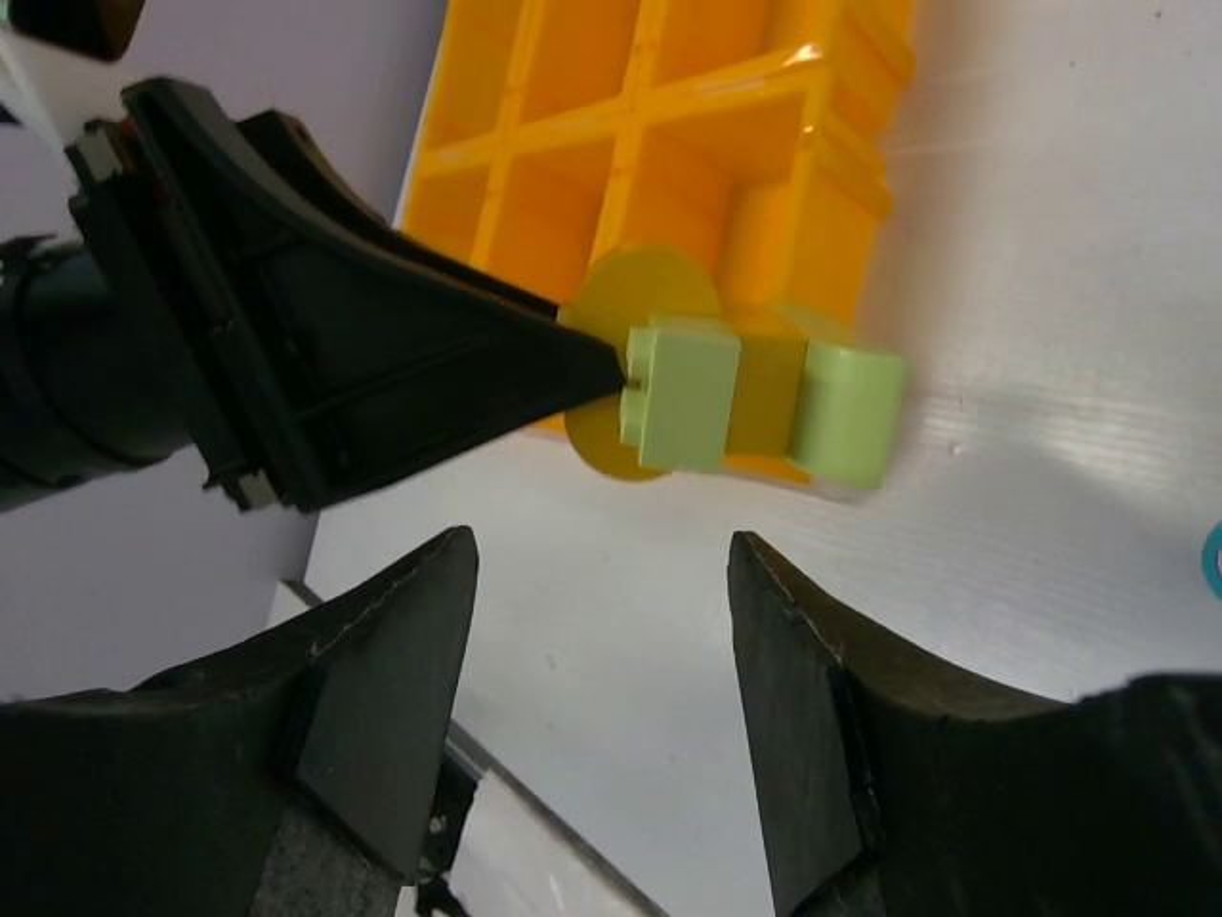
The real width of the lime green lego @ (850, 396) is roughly 2.3 centimetres.
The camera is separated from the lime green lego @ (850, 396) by 17.0 centimetres.
